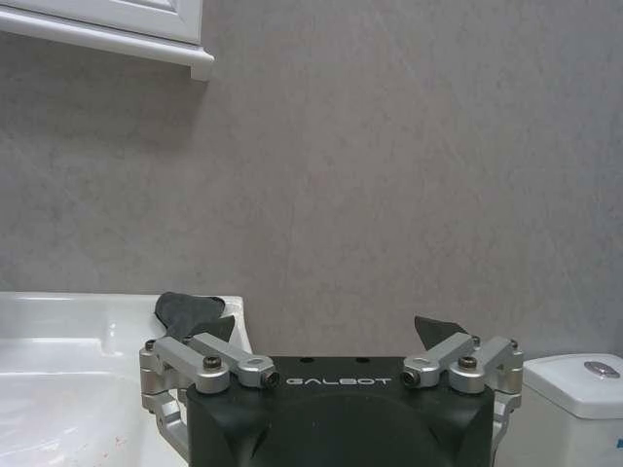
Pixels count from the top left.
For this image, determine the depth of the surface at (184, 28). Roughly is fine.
49 centimeters.

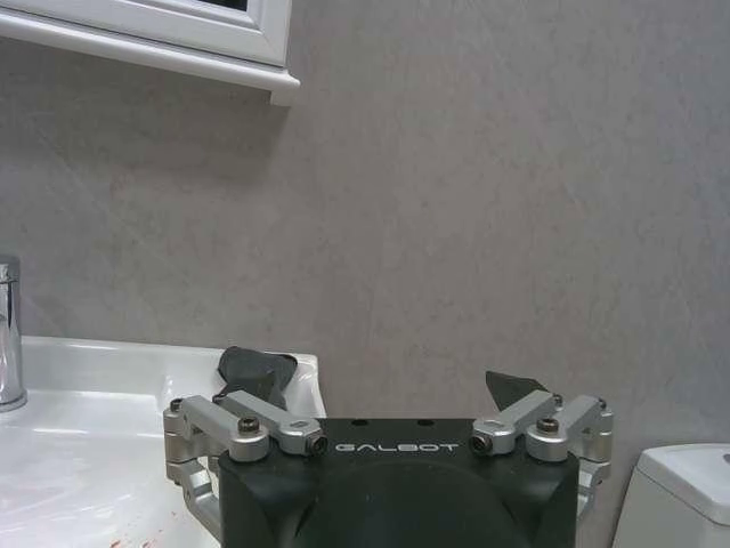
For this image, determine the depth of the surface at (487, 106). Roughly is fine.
69 centimeters.

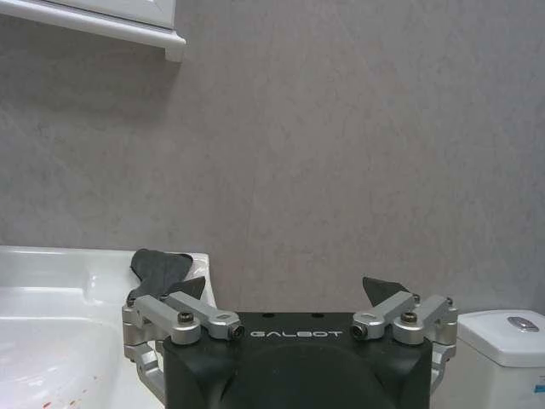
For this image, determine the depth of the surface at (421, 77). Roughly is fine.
74 centimeters.

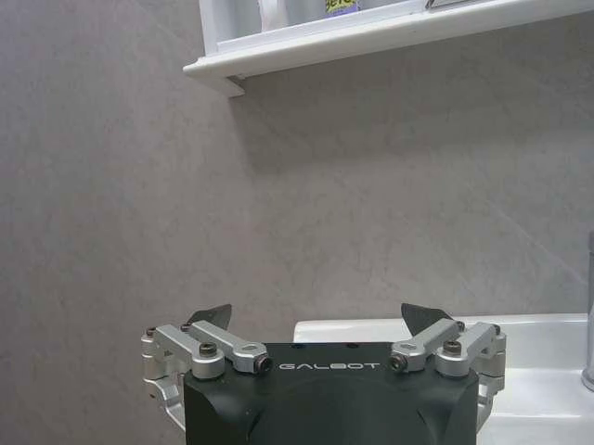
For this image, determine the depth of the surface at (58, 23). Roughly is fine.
64 centimeters.

